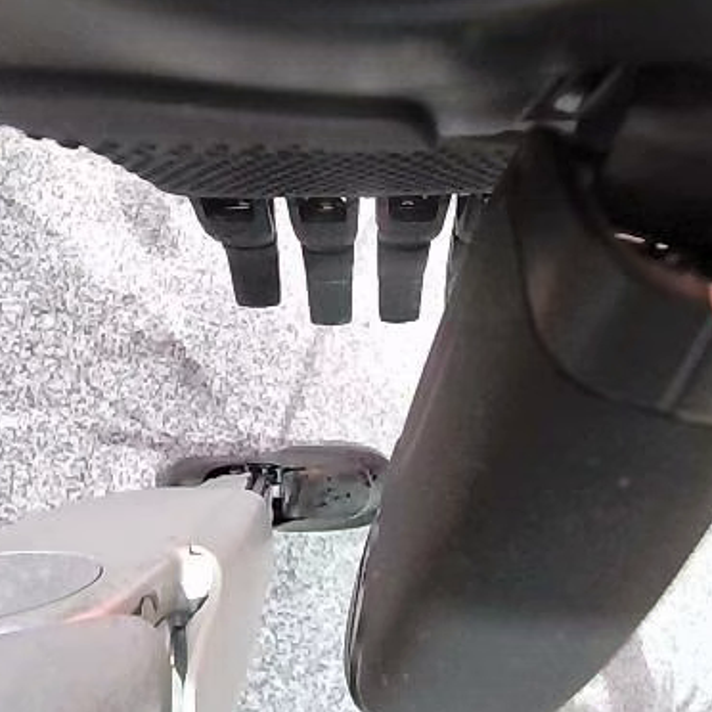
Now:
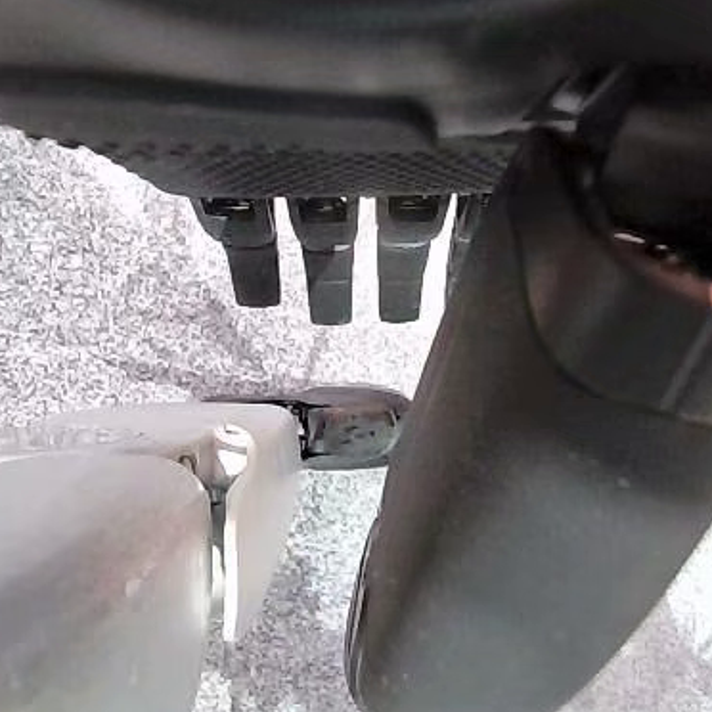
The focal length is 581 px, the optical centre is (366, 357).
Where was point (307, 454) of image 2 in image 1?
[281, 520]
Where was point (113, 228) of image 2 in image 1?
[88, 288]
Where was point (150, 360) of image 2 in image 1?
[122, 421]
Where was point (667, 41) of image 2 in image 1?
on the gripper
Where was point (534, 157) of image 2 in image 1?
on the gripper
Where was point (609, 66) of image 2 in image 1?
on the gripper
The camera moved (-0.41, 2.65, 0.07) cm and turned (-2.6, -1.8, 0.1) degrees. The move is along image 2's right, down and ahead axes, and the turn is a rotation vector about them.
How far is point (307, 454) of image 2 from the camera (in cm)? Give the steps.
Match in image 1: (281, 520)
Lens distortion: small
Without the rotation = (281, 520) rotated by (2.6, 1.8, -0.1) degrees = (301, 491)
Shift in y = 491 - 454 = 37 px
Pixels from centre = 491 - 357 = 134 px
Depth = (focal length * move down - pixels from centre * move ahead) / shift = (581 * 2.65 - 134 * 0.07) / 37 = (1539.65 - 9.38) / 37 = 1530.27 / 37 = 41.4 cm
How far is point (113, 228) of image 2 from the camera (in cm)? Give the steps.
Match in image 1: (88, 288)
Lens distortion: small
Without the rotation = (88, 288) rotated by (2.6, 1.8, -0.1) degrees = (108, 263)
Shift in y = 263 - 228 = 35 px
Pixels from centre = 263 - 357 = -94 px
Depth = (focal length * move down - pixels from centre * move ahead) / shift = (581 * 2.65 - (-94) * 0.07) / 35 = (1539.65 - (-6.58)) / 35 = 1546.23 / 35 = 44.2 cm
